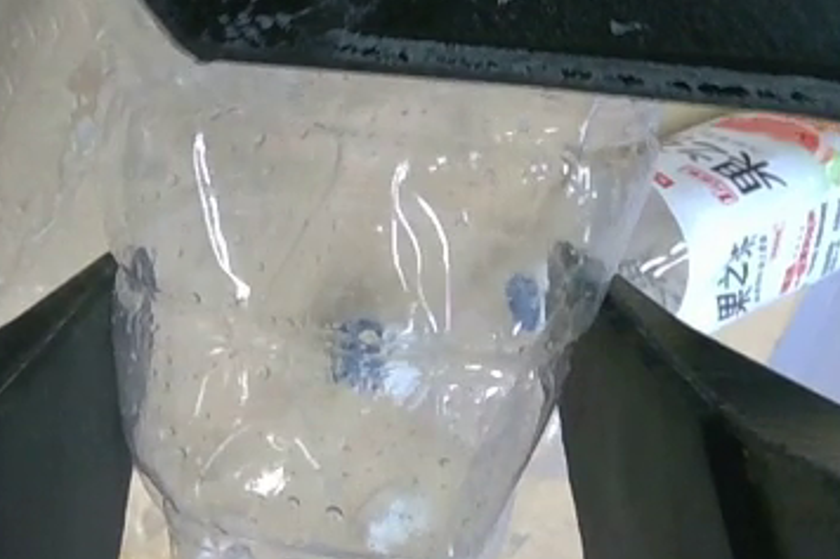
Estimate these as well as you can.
[INFO] the labelled bottle located at (x=763, y=201) distance to camera: 39.7 cm
[INFO] the labelled bottle located at (x=763, y=201) side relative to gripper (left/right): right
